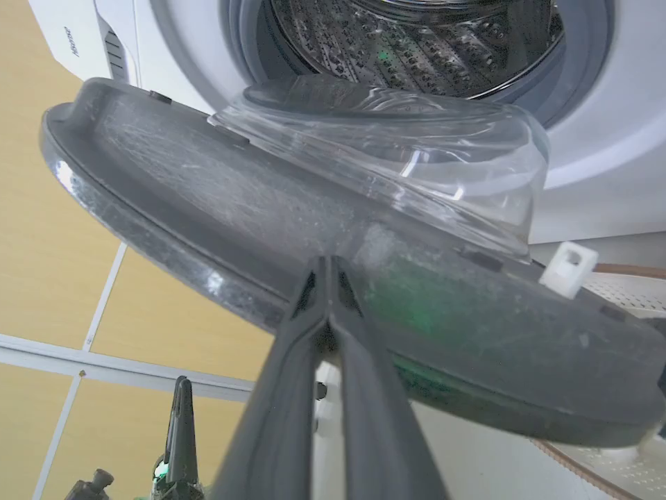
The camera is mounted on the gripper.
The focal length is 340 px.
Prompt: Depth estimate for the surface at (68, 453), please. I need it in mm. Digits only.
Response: 931

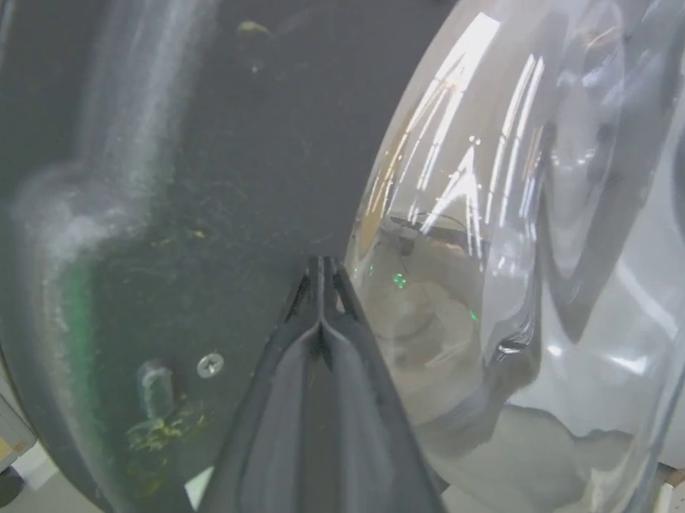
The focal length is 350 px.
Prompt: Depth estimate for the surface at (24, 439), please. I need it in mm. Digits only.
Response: 618

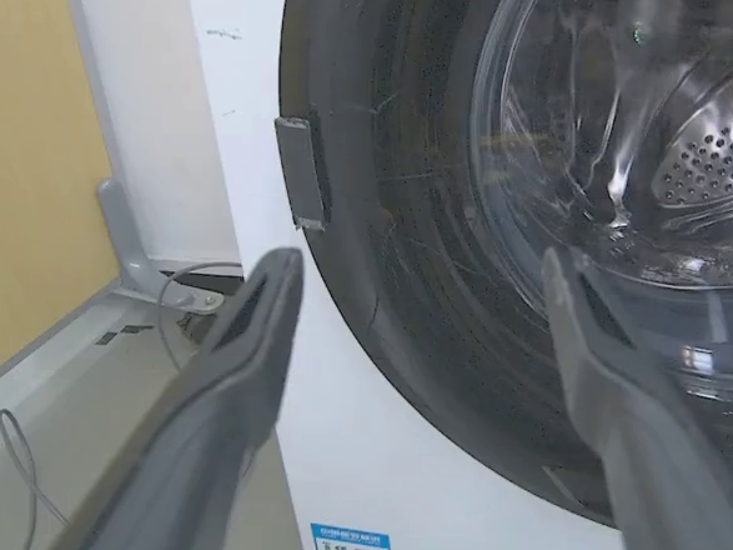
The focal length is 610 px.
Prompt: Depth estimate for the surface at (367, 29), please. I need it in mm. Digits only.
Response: 285

